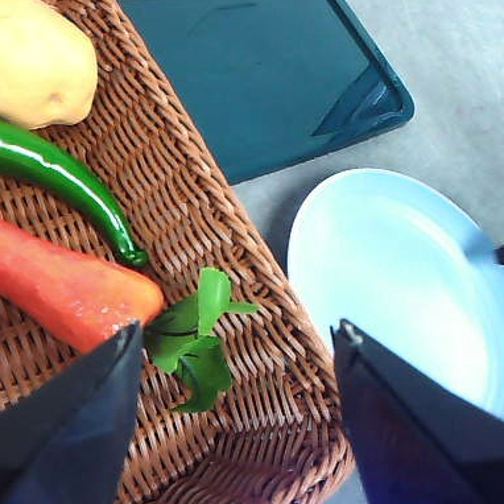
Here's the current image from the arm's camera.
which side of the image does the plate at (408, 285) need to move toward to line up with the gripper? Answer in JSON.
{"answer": "left"}
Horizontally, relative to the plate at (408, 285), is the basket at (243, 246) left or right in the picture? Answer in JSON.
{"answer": "left"}
